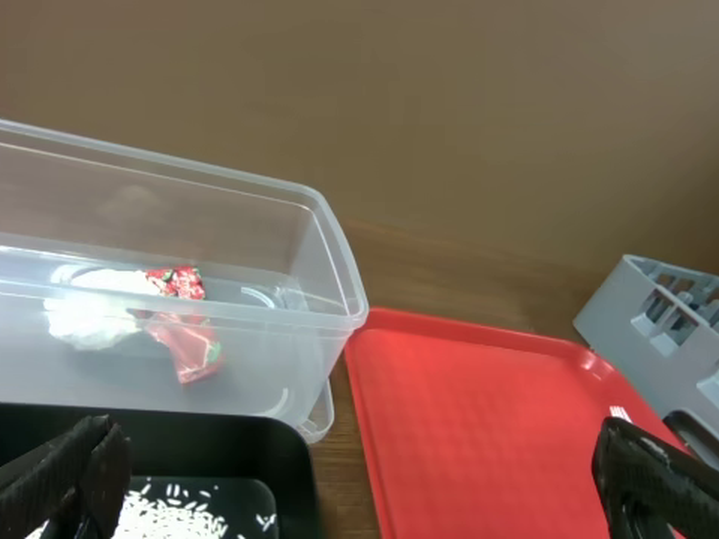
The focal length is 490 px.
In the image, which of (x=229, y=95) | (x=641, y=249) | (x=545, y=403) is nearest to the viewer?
(x=545, y=403)

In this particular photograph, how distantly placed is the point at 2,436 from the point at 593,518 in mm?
359

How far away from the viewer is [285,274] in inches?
17.20

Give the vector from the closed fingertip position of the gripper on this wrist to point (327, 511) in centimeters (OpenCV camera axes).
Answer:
(-1.8, 10.4, 18.1)

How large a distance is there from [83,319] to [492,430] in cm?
29.4

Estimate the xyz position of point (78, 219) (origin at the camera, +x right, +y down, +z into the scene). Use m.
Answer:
(-0.217, -0.039, 0.374)

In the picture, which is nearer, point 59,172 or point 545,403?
point 59,172

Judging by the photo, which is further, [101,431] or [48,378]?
[48,378]

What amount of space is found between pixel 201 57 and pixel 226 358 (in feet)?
1.244

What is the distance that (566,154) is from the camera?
25.55 inches

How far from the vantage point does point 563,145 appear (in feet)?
2.104

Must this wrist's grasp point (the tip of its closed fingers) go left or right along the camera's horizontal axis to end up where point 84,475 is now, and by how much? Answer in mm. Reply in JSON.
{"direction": "left", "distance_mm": 46}

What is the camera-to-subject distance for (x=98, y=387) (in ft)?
0.819

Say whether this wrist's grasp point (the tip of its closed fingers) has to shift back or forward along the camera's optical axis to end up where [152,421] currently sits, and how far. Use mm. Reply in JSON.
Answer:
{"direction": "forward", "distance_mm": 150}

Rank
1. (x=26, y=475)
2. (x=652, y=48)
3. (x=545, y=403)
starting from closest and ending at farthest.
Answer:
(x=26, y=475)
(x=545, y=403)
(x=652, y=48)

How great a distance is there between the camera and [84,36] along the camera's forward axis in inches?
18.81

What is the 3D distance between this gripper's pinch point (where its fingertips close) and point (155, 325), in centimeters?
16.9

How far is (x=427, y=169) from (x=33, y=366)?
1.613 ft

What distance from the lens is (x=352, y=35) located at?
20.60 inches

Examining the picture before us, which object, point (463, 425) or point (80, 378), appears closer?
point (80, 378)

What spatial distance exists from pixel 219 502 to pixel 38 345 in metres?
0.121

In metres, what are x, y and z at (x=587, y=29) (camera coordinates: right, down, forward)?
(0.269, -0.283, 0.567)

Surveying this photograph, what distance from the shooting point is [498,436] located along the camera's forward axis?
372 millimetres

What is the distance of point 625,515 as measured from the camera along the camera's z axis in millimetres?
84

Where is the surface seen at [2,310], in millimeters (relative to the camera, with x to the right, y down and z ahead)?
(-157, 18, 212)

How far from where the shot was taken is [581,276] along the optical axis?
0.748 m

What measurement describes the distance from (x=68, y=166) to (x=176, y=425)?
21.9 cm
